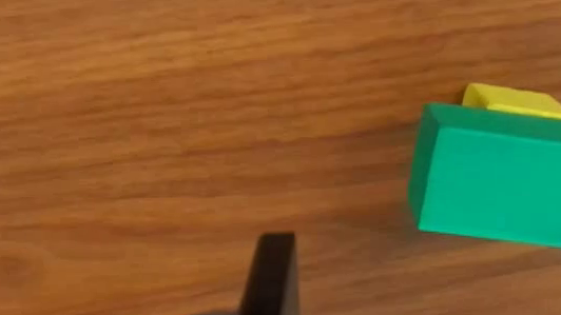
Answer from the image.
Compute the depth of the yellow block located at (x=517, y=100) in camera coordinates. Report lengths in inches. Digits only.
9.0
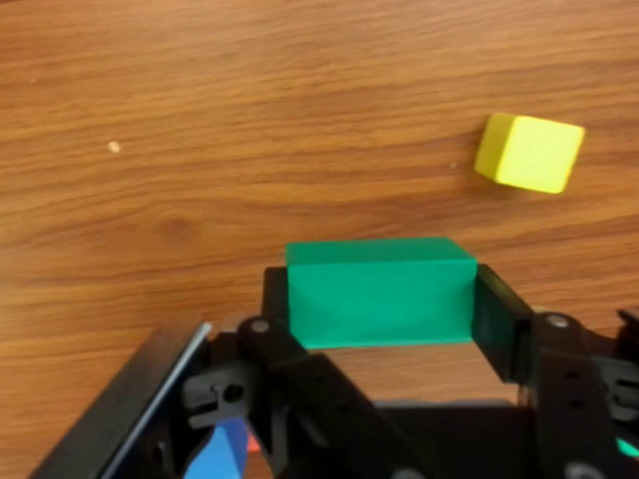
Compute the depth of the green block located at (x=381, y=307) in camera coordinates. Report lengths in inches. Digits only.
6.2
